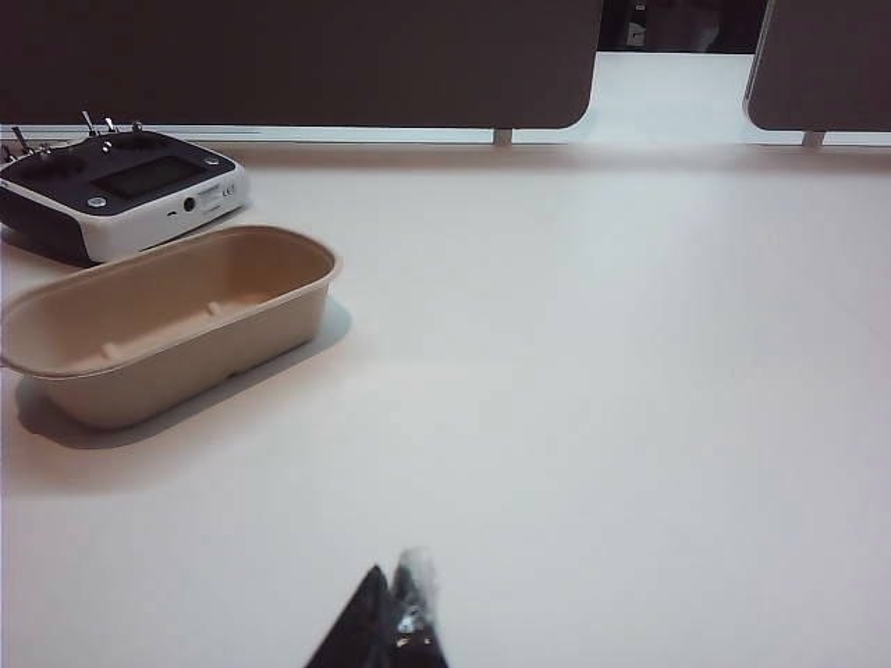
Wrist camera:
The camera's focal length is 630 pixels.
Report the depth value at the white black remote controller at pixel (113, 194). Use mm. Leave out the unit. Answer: 493
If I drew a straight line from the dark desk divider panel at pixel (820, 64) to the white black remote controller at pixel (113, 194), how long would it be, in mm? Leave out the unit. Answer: 767
